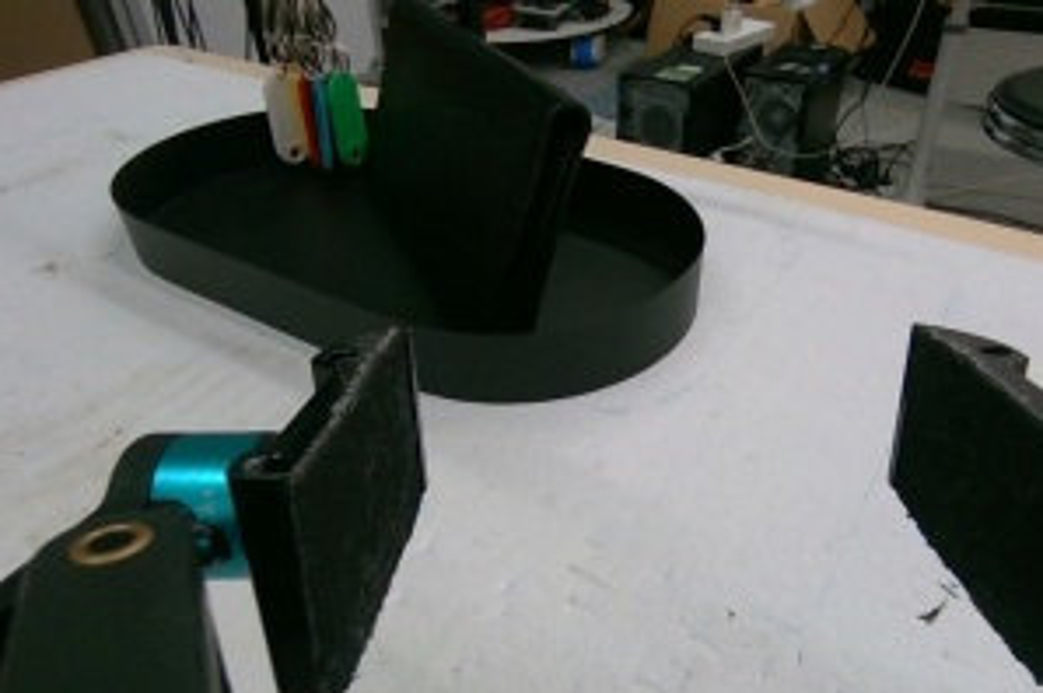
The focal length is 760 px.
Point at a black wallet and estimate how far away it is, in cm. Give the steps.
Pixel: (477, 131)
Opposite edges: (427, 290), (495, 51)
Size in pixels = √((495 − 427)² + (290 − 51)²) = 248 px
Actual size ≈ 10.0 cm
Depth = focal length × actual size ÷ size in pixels = 760 × 10.0 ÷ 248 = 30.6 cm
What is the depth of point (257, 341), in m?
0.304
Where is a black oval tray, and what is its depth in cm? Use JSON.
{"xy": [257, 229], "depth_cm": 37.8}
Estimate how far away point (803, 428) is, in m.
0.264
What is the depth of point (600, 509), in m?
0.234
